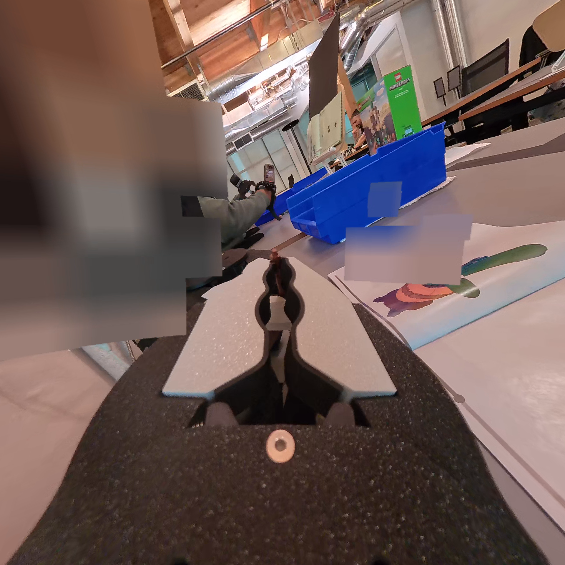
Of the grey tables at (504, 159) and the exposed timber ceiling at (221, 20), the one sitting further away is the exposed timber ceiling.
Of the spot at pixel (401, 383) and the spot at pixel (459, 9), the one sitting further away is the spot at pixel (459, 9).
Of the spot at pixel (343, 30) and the spot at pixel (490, 154), the one sitting further away is the spot at pixel (343, 30).
Of the spot at pixel (239, 61) and the spot at pixel (468, 410), the one sitting further away is the spot at pixel (239, 61).
The camera sees the spot at pixel (339, 73) at a depth of 4.55 m.
